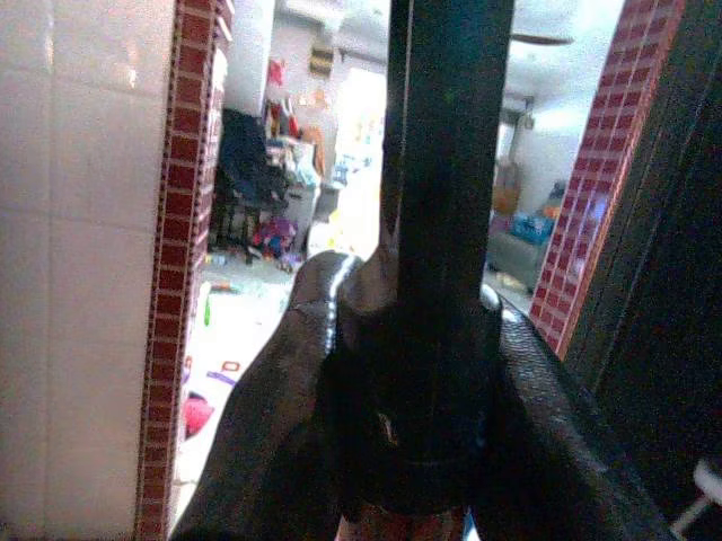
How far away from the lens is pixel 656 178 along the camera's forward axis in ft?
3.095

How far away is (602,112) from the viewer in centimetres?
104.9

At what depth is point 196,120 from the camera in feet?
2.530

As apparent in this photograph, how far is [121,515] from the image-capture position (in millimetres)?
957

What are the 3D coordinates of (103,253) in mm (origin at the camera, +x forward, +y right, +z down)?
(790, -454, -28)

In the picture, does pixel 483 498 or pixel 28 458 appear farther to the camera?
pixel 28 458

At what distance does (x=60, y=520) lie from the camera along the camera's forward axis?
0.934 metres

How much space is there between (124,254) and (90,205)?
99 millimetres

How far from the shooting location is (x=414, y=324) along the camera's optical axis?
0.058 metres

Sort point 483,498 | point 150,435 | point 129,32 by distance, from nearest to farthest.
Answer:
point 483,498
point 129,32
point 150,435

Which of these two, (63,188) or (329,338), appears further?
(63,188)

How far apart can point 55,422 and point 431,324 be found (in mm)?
1049

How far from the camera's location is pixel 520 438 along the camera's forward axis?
5.8 cm

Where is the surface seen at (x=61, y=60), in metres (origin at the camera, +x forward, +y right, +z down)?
(0.727, -0.485, -0.335)

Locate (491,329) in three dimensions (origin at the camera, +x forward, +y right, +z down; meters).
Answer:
(0.060, 0.017, 0.008)

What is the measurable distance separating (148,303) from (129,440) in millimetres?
294

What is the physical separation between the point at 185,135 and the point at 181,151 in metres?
0.028

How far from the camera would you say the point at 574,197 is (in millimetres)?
1109

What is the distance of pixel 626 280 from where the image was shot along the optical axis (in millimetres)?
1005

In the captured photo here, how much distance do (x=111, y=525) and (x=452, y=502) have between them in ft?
3.830

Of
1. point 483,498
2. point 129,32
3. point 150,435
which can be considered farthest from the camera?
point 150,435

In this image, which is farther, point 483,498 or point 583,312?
point 583,312

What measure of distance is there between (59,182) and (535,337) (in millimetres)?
901
